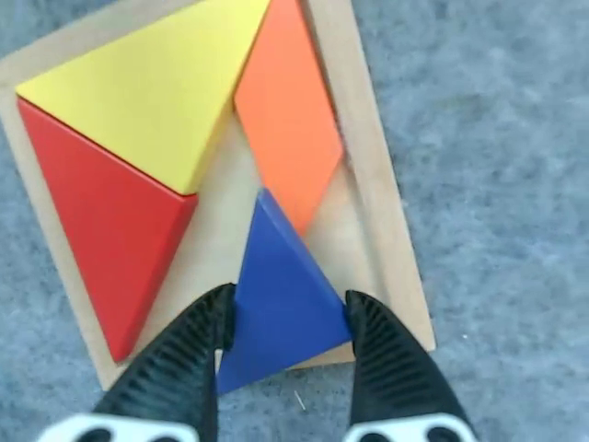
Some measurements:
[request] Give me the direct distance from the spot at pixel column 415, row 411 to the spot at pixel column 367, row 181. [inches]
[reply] Estimated: 2.3 in.
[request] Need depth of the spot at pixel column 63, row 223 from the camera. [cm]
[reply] It's 13.9 cm away.
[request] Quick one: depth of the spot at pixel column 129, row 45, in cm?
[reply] Roughly 12.1 cm.
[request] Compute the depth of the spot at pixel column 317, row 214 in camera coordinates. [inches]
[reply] About 4.9 in.
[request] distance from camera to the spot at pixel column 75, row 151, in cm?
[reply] Maybe 13.1 cm.
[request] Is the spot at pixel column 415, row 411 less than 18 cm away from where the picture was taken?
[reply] yes
